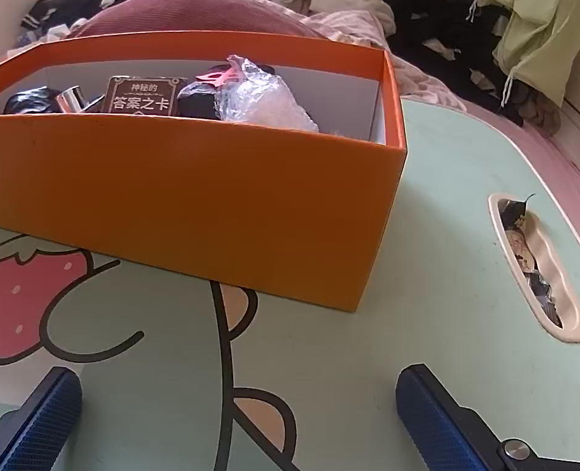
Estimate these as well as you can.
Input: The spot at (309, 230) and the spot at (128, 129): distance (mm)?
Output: Around 62 millimeters.
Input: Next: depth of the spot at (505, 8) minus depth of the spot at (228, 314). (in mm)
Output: 650 millimeters behind.
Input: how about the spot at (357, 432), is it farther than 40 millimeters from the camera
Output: yes
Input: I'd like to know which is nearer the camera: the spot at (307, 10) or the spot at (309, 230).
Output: It looks like the spot at (309, 230) is nearer.
